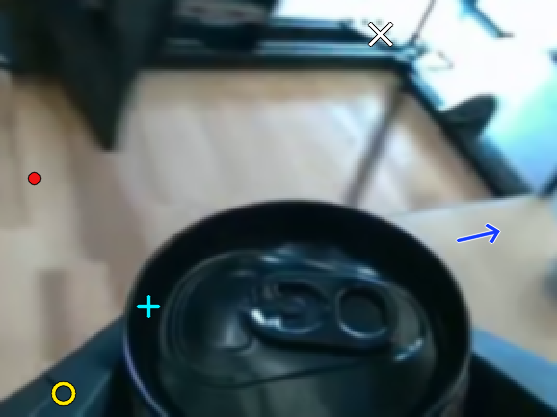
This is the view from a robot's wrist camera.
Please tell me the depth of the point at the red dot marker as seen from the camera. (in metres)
about 0.381 m
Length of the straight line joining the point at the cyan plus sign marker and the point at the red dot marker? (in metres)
about 0.341 m
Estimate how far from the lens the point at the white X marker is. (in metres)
about 0.636 m
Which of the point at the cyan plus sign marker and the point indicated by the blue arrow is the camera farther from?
the point indicated by the blue arrow
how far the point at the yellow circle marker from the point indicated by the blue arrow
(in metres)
about 0.393 m
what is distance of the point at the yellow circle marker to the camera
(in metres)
about 0.064 m
